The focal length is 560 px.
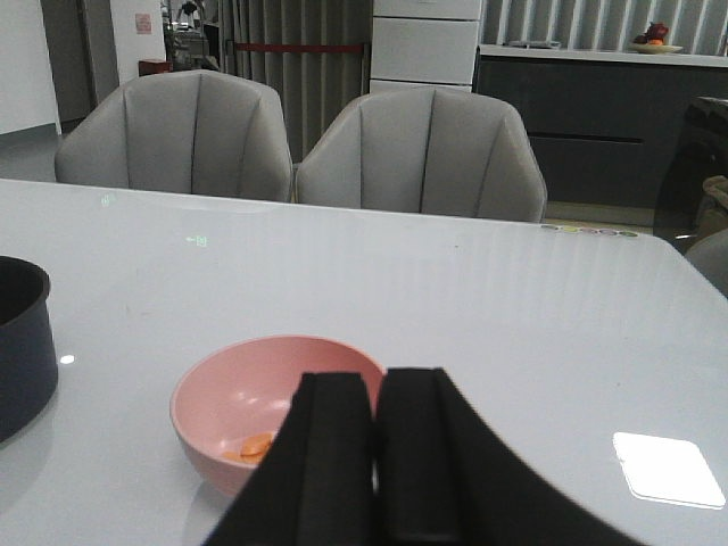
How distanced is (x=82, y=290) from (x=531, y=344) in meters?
0.469

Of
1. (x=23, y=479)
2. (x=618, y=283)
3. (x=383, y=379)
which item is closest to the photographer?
(x=383, y=379)

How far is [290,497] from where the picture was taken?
0.074 metres

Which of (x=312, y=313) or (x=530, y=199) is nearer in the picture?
(x=312, y=313)

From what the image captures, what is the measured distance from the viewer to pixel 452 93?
117.0cm

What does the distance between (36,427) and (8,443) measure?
0.066ft

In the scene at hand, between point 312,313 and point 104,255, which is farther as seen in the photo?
point 104,255

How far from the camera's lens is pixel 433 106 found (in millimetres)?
1169

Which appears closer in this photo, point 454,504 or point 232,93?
point 454,504

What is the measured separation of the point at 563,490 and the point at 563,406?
0.093 m

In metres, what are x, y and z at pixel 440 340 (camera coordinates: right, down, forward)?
(0.070, 0.077, 0.535)

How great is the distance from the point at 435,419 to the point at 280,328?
458 millimetres

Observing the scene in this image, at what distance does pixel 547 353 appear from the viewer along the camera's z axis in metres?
0.524

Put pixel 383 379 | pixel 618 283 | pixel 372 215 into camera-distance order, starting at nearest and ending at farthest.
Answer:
pixel 383 379 → pixel 618 283 → pixel 372 215

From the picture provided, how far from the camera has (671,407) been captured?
1.500ft

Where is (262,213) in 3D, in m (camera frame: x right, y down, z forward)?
(-0.165, -0.074, 0.865)

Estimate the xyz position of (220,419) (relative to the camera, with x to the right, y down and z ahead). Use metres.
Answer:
(-0.101, 0.108, 0.383)

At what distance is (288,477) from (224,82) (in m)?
1.242

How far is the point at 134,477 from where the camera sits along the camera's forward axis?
14.22 inches

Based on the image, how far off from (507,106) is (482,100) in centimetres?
5.2

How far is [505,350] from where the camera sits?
523 millimetres

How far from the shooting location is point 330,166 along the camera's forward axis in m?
1.118

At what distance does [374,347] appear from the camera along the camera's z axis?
0.518 meters
